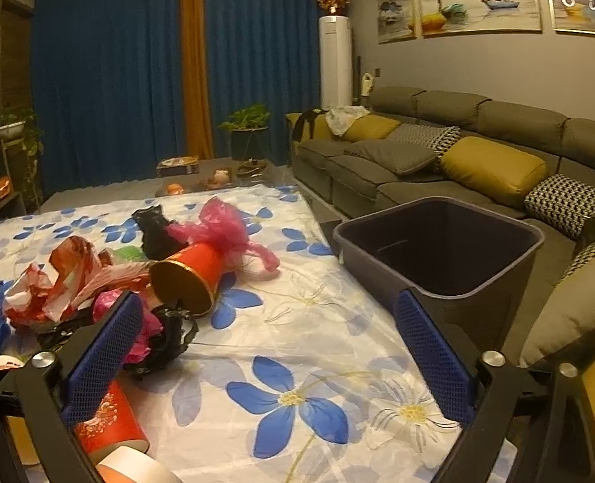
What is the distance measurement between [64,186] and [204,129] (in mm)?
1731

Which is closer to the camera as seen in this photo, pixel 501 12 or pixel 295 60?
pixel 501 12

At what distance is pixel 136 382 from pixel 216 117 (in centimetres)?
326.8

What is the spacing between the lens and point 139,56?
2.503 meters

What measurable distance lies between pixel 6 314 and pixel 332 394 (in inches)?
13.60

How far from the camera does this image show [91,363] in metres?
0.067

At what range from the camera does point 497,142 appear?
5.279 ft

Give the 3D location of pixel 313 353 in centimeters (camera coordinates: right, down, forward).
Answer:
(1.7, 10.8, 29.1)

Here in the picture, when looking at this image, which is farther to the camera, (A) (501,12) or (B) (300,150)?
(B) (300,150)

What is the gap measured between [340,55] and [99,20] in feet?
8.686

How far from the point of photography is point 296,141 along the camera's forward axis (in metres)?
2.782

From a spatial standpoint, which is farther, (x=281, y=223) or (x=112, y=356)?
(x=281, y=223)

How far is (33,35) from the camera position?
187.9 cm

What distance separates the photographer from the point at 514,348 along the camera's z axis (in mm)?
533

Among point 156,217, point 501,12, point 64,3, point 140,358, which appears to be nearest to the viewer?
point 140,358

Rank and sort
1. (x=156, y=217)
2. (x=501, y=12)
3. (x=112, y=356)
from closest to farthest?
(x=112, y=356)
(x=156, y=217)
(x=501, y=12)

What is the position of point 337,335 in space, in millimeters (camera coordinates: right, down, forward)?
(42, 97, 313)

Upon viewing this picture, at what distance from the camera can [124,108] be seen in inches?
105.31

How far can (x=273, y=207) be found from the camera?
0.620 m

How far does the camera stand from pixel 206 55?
108.43 inches

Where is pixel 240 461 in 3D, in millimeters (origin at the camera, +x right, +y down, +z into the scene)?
(-36, 163, 186)

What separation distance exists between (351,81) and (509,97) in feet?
6.323

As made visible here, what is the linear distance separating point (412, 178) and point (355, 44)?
233.3 cm
